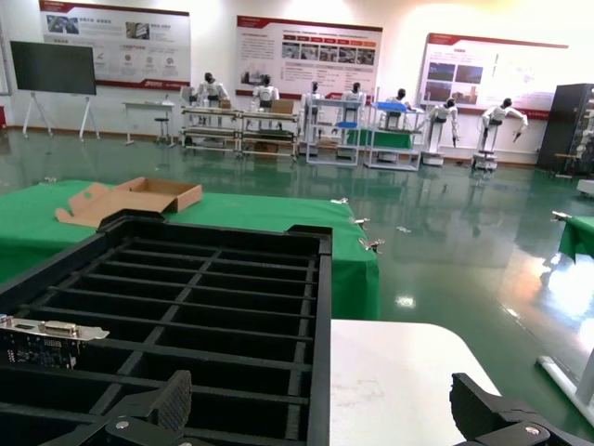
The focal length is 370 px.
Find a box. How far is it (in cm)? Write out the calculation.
Location: (97, 202)
Edge pixels: (55, 213), (199, 184)
Span in pixels = sqrt((199 - 55)**2 + (213 - 184)**2) = 147 px
Real span ~ 45.7 cm
Depth = focal length * real span / span in pixels = 370 * 45.7 / 147 = 115.0 cm
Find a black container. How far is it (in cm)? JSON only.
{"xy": [227, 306], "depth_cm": 42.3}
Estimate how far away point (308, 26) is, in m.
5.939
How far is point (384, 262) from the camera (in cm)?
277.8
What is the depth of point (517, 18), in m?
5.629
